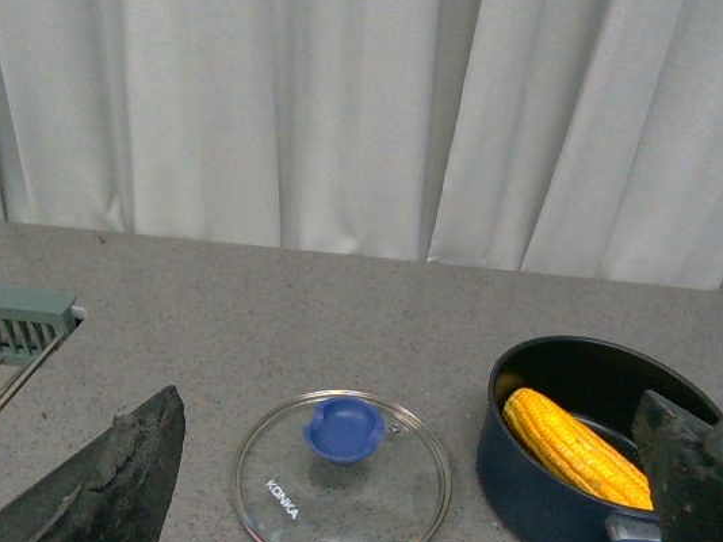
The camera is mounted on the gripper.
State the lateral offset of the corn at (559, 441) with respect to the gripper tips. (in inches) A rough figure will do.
5 inches right
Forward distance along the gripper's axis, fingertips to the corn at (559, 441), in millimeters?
approximately 208 millimeters
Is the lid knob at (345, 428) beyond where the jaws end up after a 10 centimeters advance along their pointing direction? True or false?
true
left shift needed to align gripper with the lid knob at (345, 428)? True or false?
true
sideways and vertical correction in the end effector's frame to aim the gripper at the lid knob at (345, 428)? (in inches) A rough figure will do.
1 inch left; 9 inches down
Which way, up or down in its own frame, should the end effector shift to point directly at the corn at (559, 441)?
down
